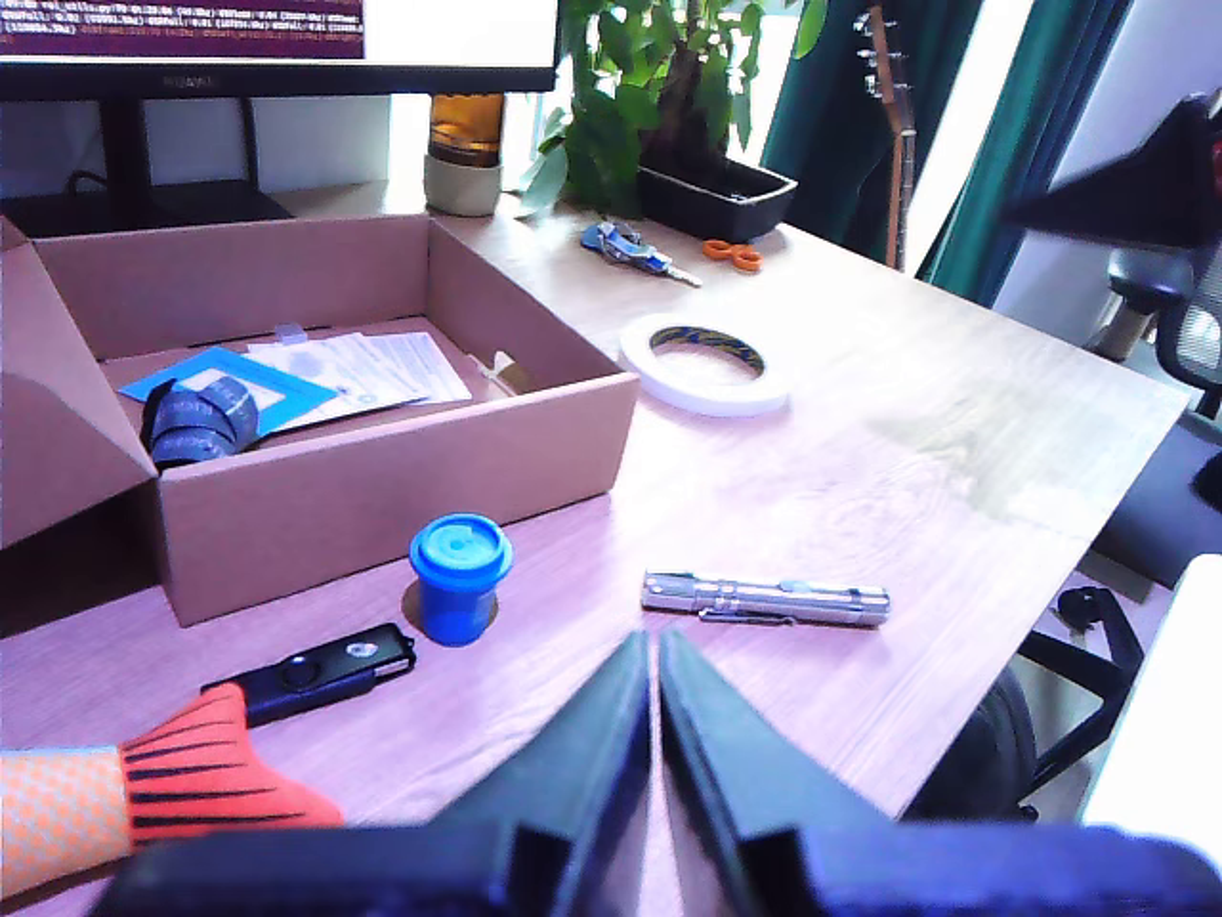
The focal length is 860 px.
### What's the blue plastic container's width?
around 3.2 centimetres

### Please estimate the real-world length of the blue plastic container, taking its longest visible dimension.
around 4.9 centimetres

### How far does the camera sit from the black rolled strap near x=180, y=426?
around 36.0 centimetres

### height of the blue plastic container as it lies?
around 4.2 centimetres

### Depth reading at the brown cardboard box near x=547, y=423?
around 37.4 centimetres

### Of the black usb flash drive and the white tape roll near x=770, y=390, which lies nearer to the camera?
the black usb flash drive

